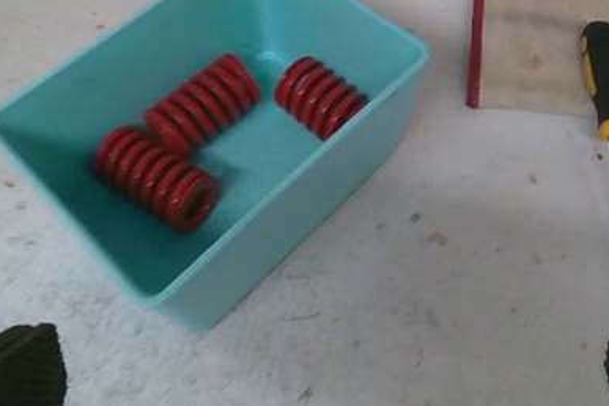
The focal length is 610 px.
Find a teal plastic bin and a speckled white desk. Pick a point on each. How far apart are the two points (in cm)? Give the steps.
Teal plastic bin: at (221, 265), depth ≈ 21.2 cm
Speckled white desk: at (449, 282), depth ≈ 26.4 cm
Gap across the image ≈ 9.2 cm
Depth gap = 26.4 - 21.2 = 5.2 cm
Straight-line distance = sqrt(gap across the image^2 + depth gap^2) = sqrt(9.2^2 + 5.2^2) = 10.6 cm
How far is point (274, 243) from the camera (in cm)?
24.2
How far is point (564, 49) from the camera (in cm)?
30.9
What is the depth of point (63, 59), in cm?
33.8
